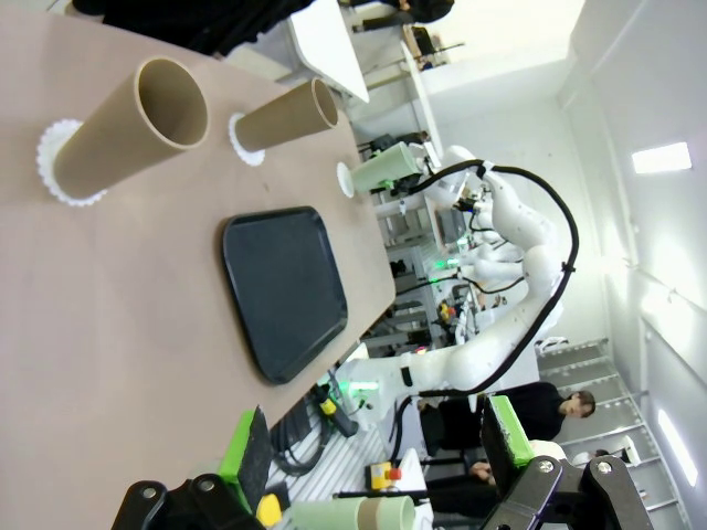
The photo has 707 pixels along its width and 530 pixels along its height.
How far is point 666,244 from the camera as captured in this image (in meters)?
2.646

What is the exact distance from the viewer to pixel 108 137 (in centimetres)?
27.0

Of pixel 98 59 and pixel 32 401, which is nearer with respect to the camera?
pixel 32 401

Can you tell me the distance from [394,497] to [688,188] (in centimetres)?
290.1

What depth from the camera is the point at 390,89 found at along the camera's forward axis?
3855 mm

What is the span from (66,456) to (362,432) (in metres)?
0.984

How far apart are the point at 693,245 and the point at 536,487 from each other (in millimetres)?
3264

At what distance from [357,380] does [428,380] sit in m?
0.201

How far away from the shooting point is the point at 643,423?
3223 mm

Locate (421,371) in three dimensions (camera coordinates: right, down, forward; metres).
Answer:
(0.184, 0.269, 1.052)

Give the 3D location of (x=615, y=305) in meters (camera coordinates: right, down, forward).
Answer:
(3.203, 0.410, 4.176)

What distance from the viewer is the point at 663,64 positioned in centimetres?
192.6

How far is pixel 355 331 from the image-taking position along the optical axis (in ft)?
2.958

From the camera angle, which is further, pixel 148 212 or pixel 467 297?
pixel 467 297

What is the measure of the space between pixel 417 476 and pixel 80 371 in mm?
1265

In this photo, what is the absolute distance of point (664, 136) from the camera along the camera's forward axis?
225.8 centimetres

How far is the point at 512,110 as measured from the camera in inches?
186.79

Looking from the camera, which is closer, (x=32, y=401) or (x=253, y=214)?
(x=32, y=401)

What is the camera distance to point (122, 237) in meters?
0.390

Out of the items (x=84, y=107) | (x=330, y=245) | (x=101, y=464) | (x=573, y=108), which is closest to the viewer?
(x=101, y=464)

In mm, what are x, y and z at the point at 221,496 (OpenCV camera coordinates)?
(-32, 54, 83)

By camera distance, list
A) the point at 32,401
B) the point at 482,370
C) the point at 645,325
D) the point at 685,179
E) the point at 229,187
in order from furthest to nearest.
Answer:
the point at 645,325
the point at 685,179
the point at 482,370
the point at 229,187
the point at 32,401

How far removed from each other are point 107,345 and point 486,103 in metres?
5.008
